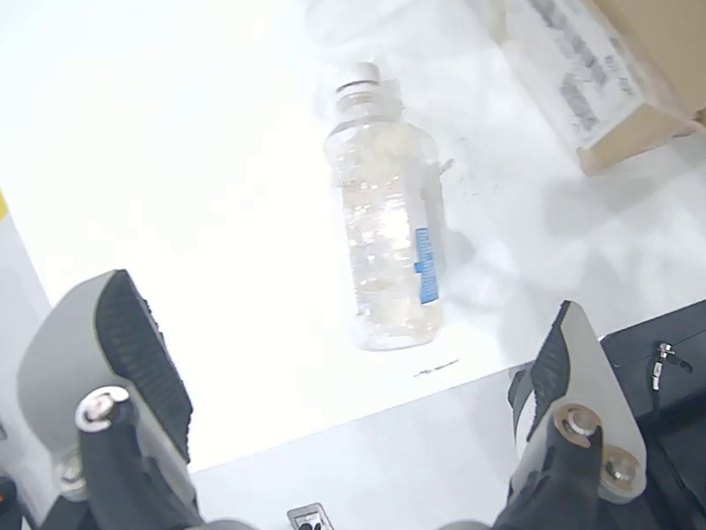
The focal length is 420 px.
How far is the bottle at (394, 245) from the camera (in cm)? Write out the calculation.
Physical size ≈ 18.5 cm
Edge pixels: (367, 63), (409, 345)
Apparent size = sqrt((409 - 367)^2 + (345 - 63)^2) = 285 px
Depth = focal length * physical size / apparent size = 420 * 18.5 / 285 = 27.3 cm
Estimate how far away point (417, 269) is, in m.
0.259
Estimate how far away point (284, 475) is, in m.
1.090
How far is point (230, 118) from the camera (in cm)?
33.5
